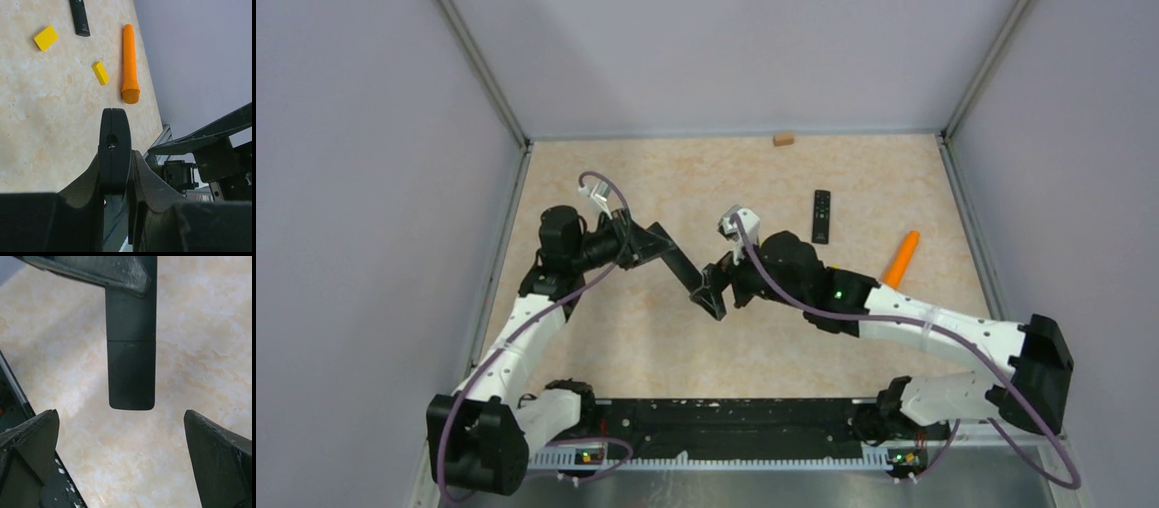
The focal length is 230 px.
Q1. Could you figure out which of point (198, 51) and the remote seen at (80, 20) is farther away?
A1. point (198, 51)

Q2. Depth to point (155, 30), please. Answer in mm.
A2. 804 mm

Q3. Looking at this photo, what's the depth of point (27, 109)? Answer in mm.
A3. 346 mm

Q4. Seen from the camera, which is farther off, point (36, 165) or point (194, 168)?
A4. point (194, 168)

